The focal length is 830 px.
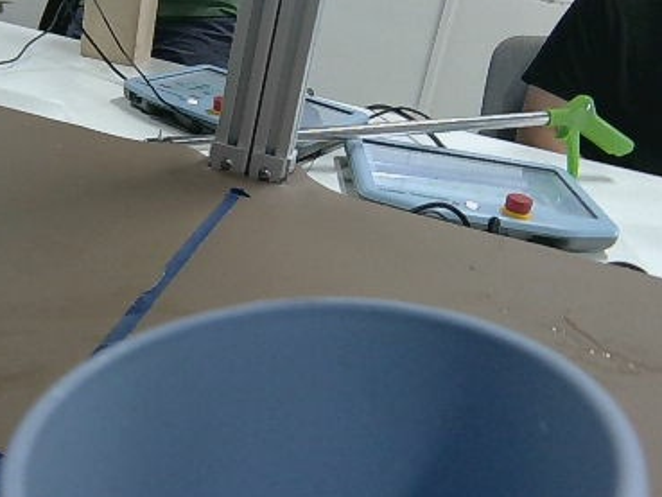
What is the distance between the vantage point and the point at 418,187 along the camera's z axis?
0.980m

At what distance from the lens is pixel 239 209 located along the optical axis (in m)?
0.616

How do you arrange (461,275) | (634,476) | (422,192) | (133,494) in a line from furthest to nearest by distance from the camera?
(422,192), (461,275), (133,494), (634,476)

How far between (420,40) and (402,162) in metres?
1.564

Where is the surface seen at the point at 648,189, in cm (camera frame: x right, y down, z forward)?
(46.0, -8.9, 126.6)

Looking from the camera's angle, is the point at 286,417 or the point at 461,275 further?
the point at 461,275

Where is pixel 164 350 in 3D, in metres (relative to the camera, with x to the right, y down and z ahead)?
(-0.030, 0.019, 0.151)

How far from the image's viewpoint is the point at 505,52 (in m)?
1.646

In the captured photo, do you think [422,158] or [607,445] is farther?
[422,158]

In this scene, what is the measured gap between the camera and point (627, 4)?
1.467m

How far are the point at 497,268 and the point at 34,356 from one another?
352mm

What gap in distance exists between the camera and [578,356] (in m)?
0.530

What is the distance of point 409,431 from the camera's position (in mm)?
166

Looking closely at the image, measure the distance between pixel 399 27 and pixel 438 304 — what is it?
208.3 cm

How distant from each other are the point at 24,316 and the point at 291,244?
0.684ft

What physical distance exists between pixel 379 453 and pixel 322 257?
1.340 ft

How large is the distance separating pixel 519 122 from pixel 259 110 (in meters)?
0.580

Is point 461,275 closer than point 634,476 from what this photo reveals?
No

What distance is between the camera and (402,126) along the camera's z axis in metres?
1.104

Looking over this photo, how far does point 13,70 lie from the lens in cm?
115.8

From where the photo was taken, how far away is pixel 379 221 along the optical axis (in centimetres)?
65.6

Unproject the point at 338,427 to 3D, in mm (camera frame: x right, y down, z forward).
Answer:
(1, 35, 168)

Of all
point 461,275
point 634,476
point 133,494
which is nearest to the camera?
point 634,476
